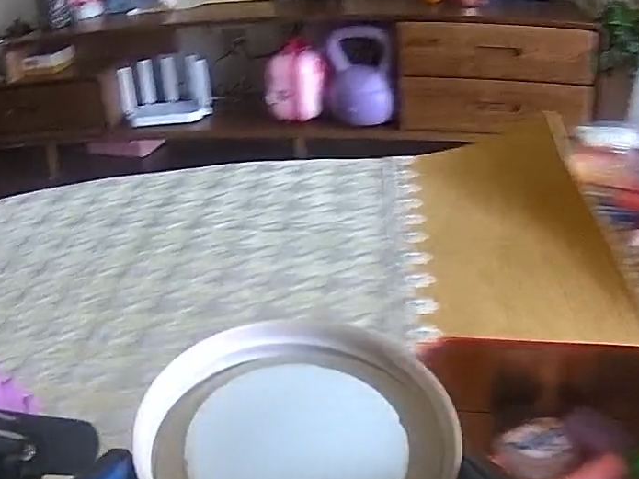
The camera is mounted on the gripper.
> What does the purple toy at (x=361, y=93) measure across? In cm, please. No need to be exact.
I'd say 15 centimeters.
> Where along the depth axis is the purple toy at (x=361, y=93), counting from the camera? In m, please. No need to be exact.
Looks like 1.70 meters.
